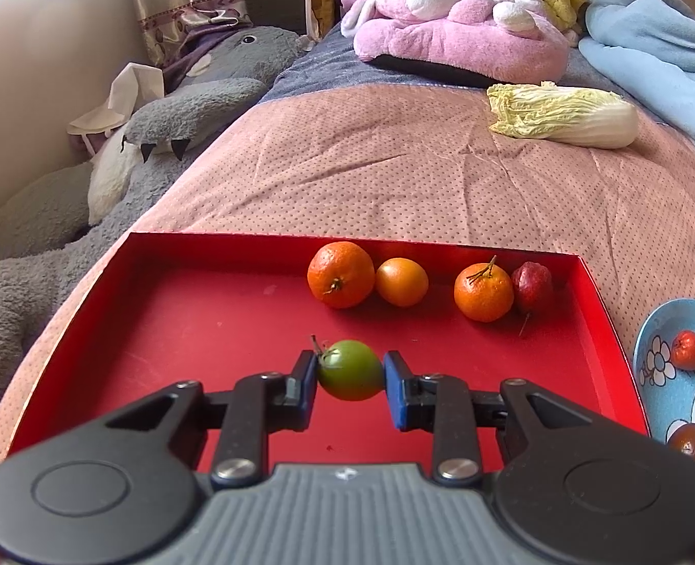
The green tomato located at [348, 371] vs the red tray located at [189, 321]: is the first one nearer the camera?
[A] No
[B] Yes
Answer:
[B]
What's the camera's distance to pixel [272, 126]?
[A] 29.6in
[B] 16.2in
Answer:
[B]
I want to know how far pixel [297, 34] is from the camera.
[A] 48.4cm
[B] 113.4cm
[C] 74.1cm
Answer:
[B]
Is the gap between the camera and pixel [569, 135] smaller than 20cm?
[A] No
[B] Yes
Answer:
[A]
